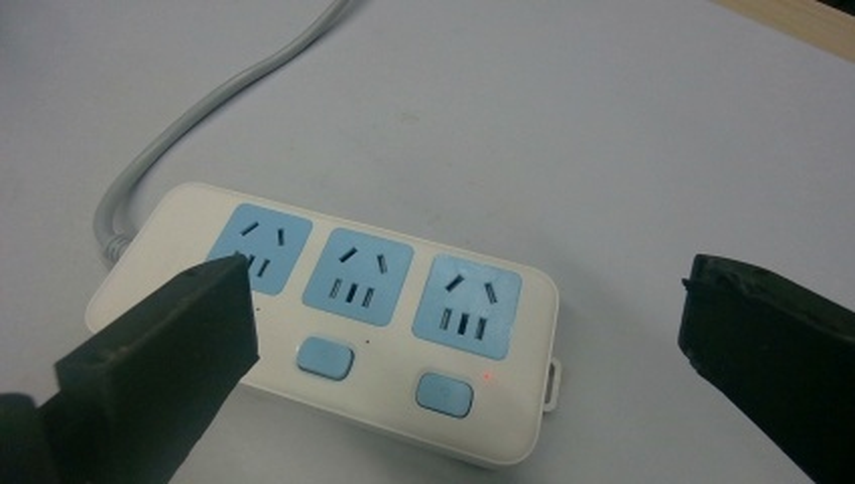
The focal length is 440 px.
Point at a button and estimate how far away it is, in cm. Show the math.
Location: (446, 394)
Edges: (417, 385), (471, 403)
Apparent size = √((471 − 417)² + (403 − 385)²) = 57 px
Actual size ≈ 1.8 cm
Distance from the camera = focal length × actual size / apparent size = 440 × 1.8 / 57 = 13.9 cm
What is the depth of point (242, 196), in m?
0.183
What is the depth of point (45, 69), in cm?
26.7
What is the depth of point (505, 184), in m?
0.222
